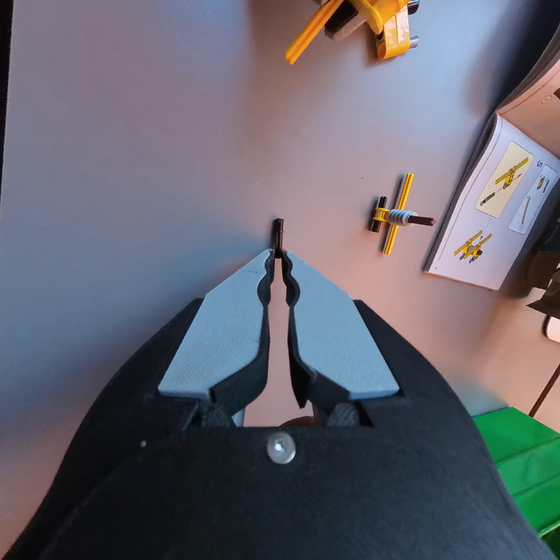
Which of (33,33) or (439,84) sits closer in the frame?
(33,33)

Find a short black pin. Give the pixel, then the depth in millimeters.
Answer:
(277, 232), 149 millimeters

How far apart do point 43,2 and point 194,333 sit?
0.14m

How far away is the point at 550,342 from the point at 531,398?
0.09 metres

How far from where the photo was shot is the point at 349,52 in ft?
0.44

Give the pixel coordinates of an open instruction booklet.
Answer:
(497, 210)

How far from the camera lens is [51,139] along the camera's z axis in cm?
10.6

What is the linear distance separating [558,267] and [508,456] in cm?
19.9

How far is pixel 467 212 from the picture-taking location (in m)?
0.20

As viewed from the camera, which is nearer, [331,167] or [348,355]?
[348,355]

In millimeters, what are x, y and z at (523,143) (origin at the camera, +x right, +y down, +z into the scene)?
(184, -104, 187)

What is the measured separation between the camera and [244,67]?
12.1 cm

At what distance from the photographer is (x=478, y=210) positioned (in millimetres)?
200

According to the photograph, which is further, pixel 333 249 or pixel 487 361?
pixel 487 361

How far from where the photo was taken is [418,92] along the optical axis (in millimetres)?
155

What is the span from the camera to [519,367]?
1.023ft

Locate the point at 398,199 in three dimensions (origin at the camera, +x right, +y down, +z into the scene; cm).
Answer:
(8.4, -5.7, 17.5)

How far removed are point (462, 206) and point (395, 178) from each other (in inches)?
2.67

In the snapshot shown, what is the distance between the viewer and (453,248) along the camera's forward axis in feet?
0.67

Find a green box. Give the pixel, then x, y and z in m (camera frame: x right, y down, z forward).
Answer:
(535,467), at (0.246, 0.180, 0.243)
